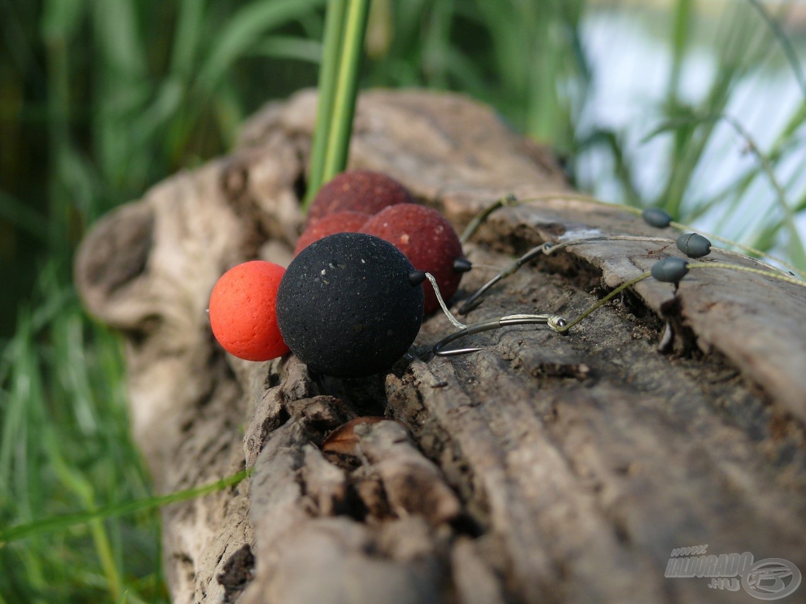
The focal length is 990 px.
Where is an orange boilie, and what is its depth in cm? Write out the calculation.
Position in the image: (248, 311)
Edges: (247, 262), (250, 360)
Size in pixels = √((250 − 247)² + (360 − 262)²) = 98 px
Physical size ≈ 1.5 cm
Distance = focal length × physical size ÷ size in pixels = 990 × 1.5 ÷ 98 = 15.2 cm
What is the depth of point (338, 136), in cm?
20.2
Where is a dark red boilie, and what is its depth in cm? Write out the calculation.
Position in the image: (422, 244)
Edges: (390, 207), (458, 287)
Size in pixels = √((458 − 390)² + (287 − 207)²) = 105 px
Physical size ≈ 1.7 cm
Distance = focal length × physical size ÷ size in pixels = 990 × 1.7 ÷ 105 = 16.0 cm
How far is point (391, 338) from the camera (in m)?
0.138
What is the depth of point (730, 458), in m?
0.114
